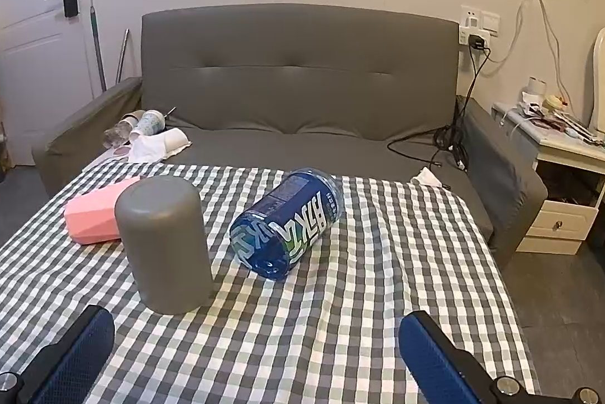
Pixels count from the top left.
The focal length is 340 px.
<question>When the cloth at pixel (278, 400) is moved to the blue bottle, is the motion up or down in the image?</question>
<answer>up</answer>
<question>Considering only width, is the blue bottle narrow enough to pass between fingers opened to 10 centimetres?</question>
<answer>yes</answer>
